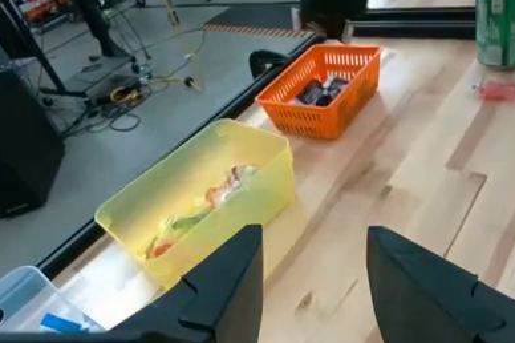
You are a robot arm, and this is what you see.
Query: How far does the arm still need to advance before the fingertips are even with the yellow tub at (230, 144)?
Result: ~39.9 centimetres
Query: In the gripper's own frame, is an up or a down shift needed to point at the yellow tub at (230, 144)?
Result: down
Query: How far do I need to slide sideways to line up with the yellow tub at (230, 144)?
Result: left: 6.8 centimetres
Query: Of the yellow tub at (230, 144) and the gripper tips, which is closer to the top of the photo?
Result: the yellow tub at (230, 144)
